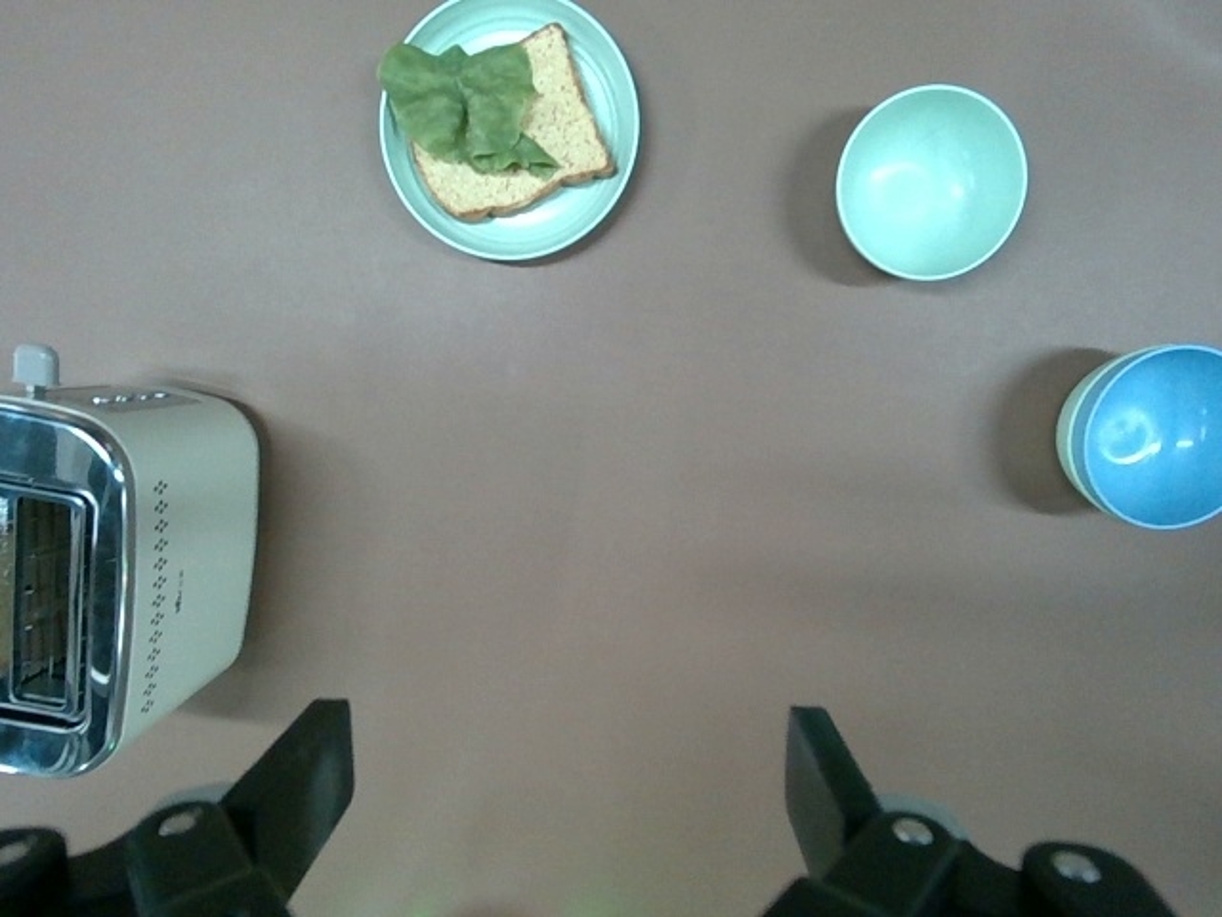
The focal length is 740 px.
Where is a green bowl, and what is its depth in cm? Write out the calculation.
Location: (930, 180)
Edge pixels: (931, 85), (931, 279)
Apparent size = 279 - 85 = 194 px
Actual size ≈ 13.6 cm
Depth = focal length * actual size / apparent size = 740 * 13.6 / 194 = 51.9 cm
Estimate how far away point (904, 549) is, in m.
0.622
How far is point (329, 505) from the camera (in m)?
0.638
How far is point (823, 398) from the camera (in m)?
0.607
